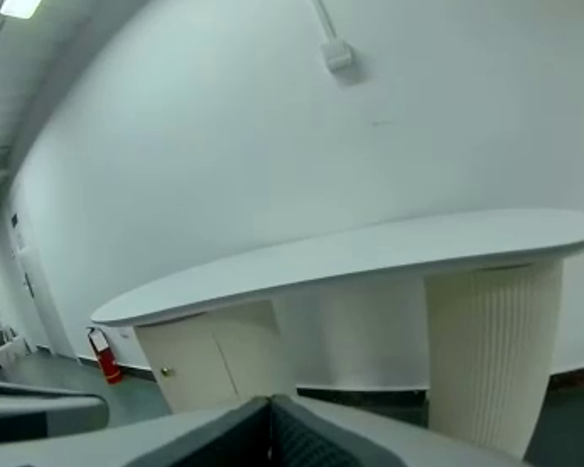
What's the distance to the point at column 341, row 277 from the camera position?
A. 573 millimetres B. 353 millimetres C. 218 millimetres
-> B
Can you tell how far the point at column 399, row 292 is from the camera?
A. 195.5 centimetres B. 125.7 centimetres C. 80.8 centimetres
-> C
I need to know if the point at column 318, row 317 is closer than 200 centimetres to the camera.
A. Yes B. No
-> A
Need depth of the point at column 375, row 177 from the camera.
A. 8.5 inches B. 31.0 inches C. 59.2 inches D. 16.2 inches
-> B
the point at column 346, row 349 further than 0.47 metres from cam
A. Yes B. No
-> A
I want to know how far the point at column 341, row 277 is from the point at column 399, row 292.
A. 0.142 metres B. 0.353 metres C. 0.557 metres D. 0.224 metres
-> C
